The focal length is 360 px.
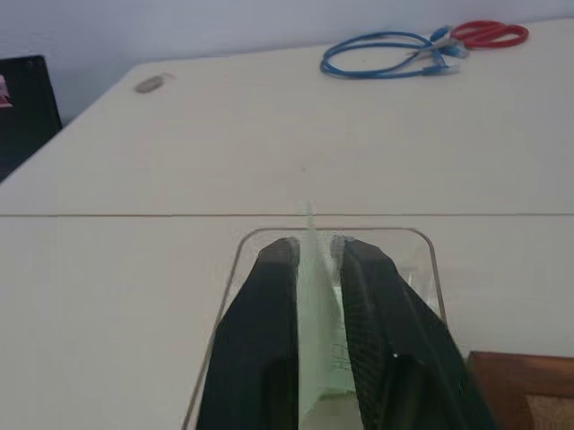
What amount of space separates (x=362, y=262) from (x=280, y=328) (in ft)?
0.085

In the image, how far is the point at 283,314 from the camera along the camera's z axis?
0.207 feet

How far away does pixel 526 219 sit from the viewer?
252mm

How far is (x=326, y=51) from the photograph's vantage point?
1.734 ft

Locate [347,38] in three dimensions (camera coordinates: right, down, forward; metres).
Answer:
(0.101, -0.297, 0.588)

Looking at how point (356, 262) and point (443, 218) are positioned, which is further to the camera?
point (443, 218)

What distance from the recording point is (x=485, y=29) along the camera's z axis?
1.654 ft

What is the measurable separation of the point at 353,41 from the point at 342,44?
22mm

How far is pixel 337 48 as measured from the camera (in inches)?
21.20

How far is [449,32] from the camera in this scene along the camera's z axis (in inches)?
20.10

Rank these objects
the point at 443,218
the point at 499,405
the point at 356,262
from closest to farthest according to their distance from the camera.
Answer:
the point at 356,262 < the point at 499,405 < the point at 443,218

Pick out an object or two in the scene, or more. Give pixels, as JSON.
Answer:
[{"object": "green note", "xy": [316, 295]}]

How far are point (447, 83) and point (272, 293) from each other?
0.433 metres

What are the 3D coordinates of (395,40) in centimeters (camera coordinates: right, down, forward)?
(16.7, -27.0, 53.9)

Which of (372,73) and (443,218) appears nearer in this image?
(443,218)

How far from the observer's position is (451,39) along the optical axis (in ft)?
1.607

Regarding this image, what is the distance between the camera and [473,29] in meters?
0.518

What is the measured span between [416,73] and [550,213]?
0.263 m
